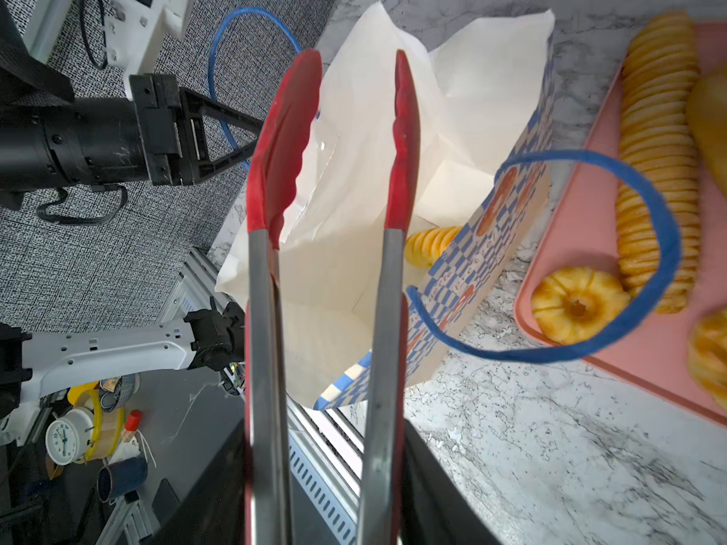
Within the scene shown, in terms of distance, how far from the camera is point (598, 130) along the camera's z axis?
41.6cm

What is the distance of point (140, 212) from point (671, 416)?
2.867 ft

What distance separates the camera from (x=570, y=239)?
408 mm

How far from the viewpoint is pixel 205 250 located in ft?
2.528

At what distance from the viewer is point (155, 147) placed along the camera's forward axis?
18.3 centimetres

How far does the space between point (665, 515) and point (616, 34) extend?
0.516 metres

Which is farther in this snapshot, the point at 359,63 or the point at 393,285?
the point at 359,63

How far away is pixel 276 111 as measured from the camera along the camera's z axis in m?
0.117

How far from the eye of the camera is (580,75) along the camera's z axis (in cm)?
43.8

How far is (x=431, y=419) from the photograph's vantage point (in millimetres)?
440

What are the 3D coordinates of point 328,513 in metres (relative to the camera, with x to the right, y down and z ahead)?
(-0.057, 0.344, 0.473)

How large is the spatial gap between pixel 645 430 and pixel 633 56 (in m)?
0.389

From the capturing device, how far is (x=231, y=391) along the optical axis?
594mm

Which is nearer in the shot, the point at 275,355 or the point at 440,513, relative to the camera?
the point at 440,513

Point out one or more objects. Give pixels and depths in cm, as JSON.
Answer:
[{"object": "long ridged baguette", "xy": [657, 164], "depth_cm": 36.2}]

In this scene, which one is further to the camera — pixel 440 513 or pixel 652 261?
pixel 652 261

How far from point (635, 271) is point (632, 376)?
0.342ft

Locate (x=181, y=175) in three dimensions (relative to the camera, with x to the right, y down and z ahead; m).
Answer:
(-0.134, -0.067, 0.206)
